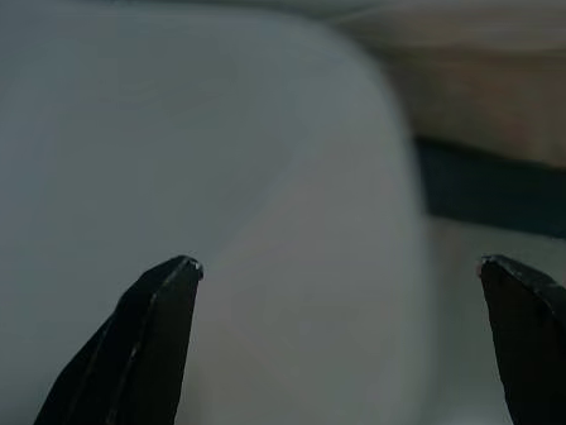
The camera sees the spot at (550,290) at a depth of 8.7 cm.
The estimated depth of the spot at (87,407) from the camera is 7.1 cm.
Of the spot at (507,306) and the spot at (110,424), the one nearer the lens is the spot at (110,424).
